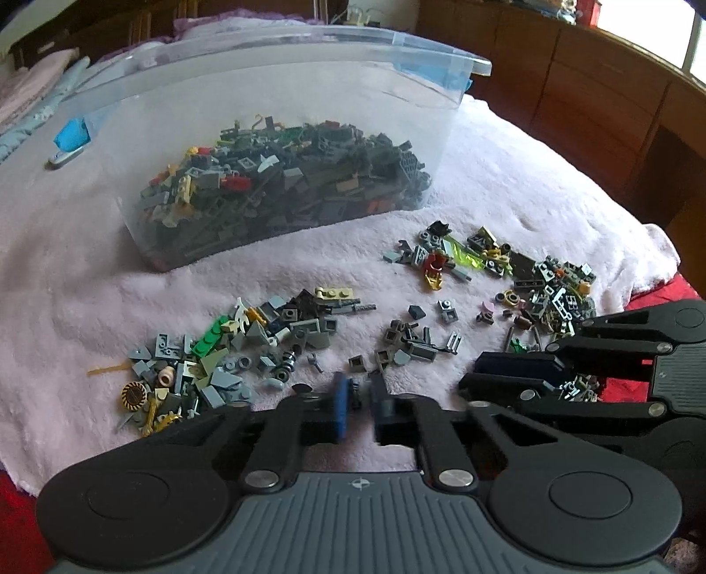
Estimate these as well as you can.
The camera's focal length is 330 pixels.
[request] i need the depth for the spot at pixel 320,385
[millimetres]
[reply] 164 mm
[request] Estimate the distance from the camera to the pink blanket at 508,177. [millimetres]
[reply] 336 mm
[request] What's the distance from my viewpoint to the spot at pixel 133,137 in millimetres?
[reply] 129 mm
[request] Distance of the spot at pixel 328,38 from the lens in millimetres?
[reply] 258 mm
[request] I want the one farther from the camera, the spot at pixel 190,475 or the spot at pixel 291,247.
[reply] The spot at pixel 291,247
[request] Next: the spot at pixel 193,425 or the spot at pixel 550,118, which is closer to the camera?
[reply] The spot at pixel 193,425
[request] Kindly provide the distance between the spot at pixel 550,118 and the pink blanket at 508,177. [millimetres]
[reply] 1132 mm
